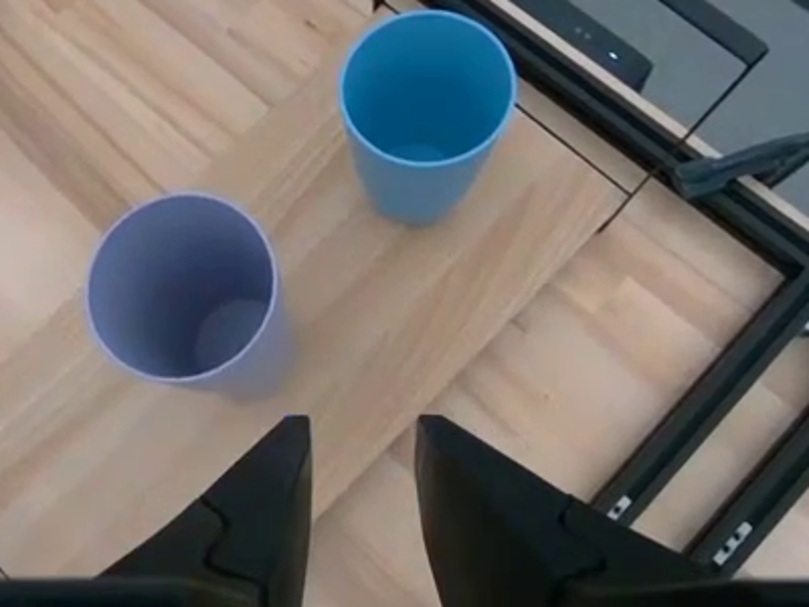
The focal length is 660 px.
- Does moving the light blue cup near (x=429, y=79) a short way to the left in the image take it farther from the lavender cup near (x=187, y=316)?
= no
- Would an arrow drawn from the gripper pointing away from the light blue cup near (x=429, y=79) aim to the right or left?
= left
- In OpenGL-style texture coordinates with v = 0 at the bottom of the image, which has the smaller v, the light blue cup near (x=429, y=79) or the lavender cup near (x=187, y=316)?
= the lavender cup
